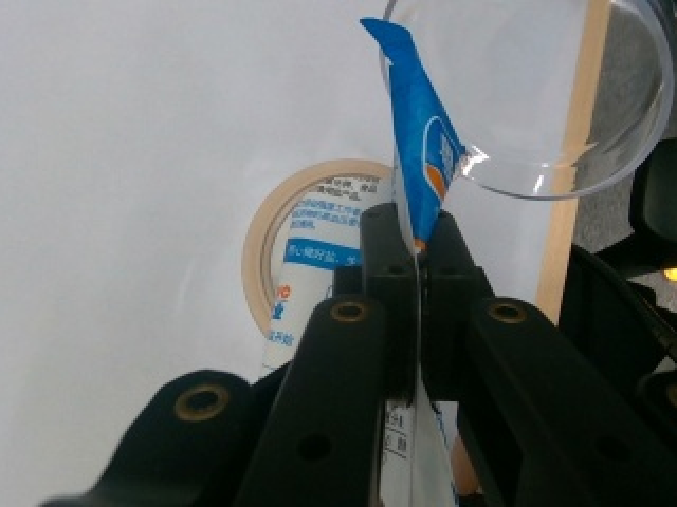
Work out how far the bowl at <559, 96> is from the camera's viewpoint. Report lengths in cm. I'd say 29.5 centimetres.
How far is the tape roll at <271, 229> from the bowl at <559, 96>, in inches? 9.3 inches
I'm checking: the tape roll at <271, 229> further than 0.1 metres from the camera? Yes.
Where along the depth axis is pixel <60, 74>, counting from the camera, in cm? I'd say 25.4 centimetres.
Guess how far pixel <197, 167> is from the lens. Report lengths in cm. About 25.6 centimetres from the camera.
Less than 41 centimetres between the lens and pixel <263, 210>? Yes.
